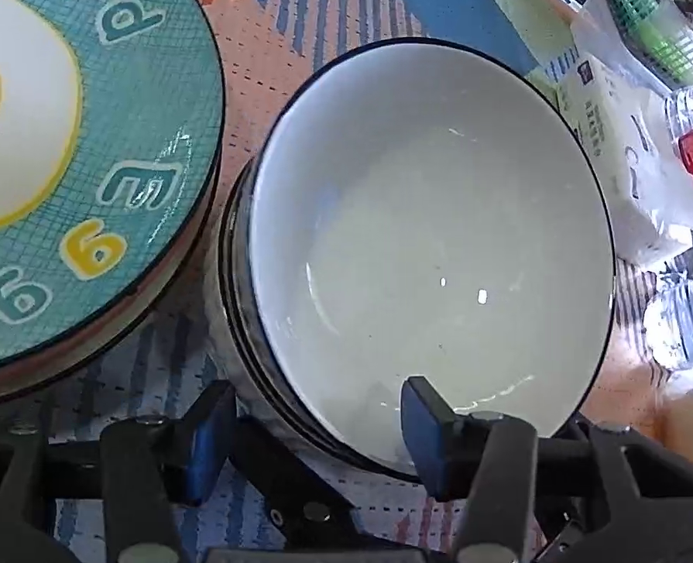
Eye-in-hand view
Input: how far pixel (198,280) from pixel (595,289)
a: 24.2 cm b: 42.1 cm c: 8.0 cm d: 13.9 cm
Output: d
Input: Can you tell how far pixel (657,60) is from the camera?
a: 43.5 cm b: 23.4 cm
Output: a
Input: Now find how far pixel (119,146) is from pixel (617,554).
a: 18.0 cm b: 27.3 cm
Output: a
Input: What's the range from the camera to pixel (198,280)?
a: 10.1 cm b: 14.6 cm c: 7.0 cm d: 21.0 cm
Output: d
